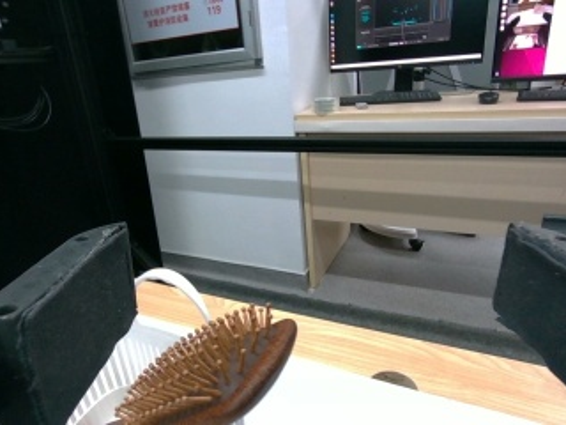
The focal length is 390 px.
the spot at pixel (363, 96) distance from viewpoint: 151 centimeters
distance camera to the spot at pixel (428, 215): 136 centimeters
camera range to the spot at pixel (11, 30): 122 centimeters
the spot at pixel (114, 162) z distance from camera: 148 centimeters
